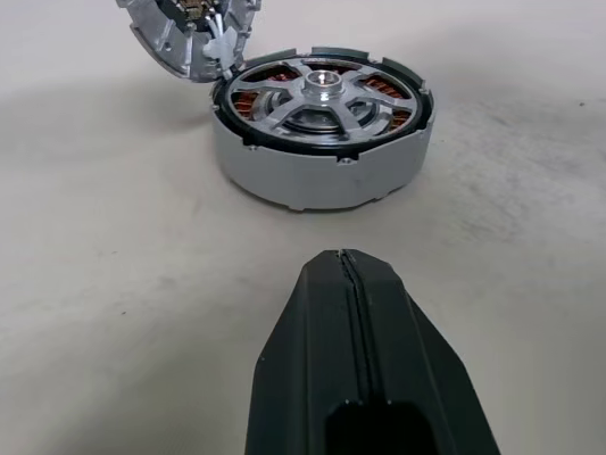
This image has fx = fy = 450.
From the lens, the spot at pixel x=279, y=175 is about 0.169 metres away.
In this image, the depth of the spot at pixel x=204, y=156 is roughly 0.208 metres.
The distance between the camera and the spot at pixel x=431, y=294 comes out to 0.150 metres.
